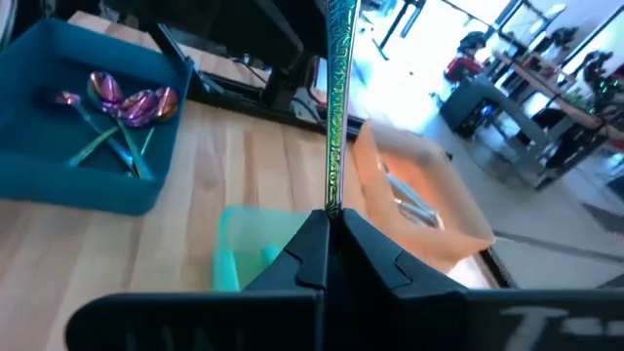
Input: I want to know how far point (571, 25) is from the camera. Use m. Just the number.
Output: 3.40
Input: What distance separates point (253, 192) from the camera? Use m. Just the number.
Output: 0.43
Input: Estimate how far the blue tray located at (58, 185) lies from point (409, 85) in the physical scene. Use m. Just the number.
Output: 4.20
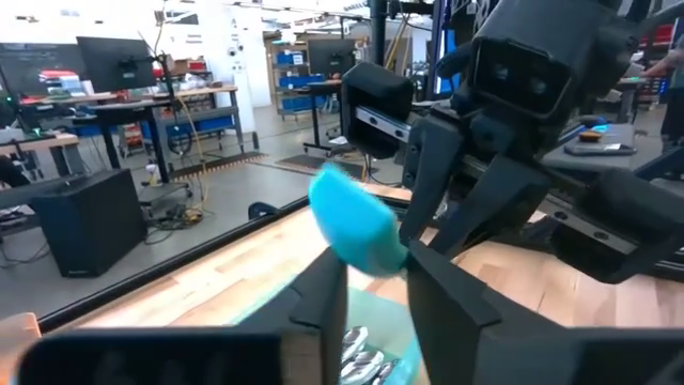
Input: I want to know how far the teal handle located at (368, 241) is from the camera. Use m. Just the number.
Output: 0.08
Input: What distance separates point (269, 172) from the camera? Use m. Just the number.
Output: 4.20
Input: Estimate how far the teal handle located at (368, 241) lies from point (445, 233) in the physical scene. Use m. Just the number.
Output: 0.09
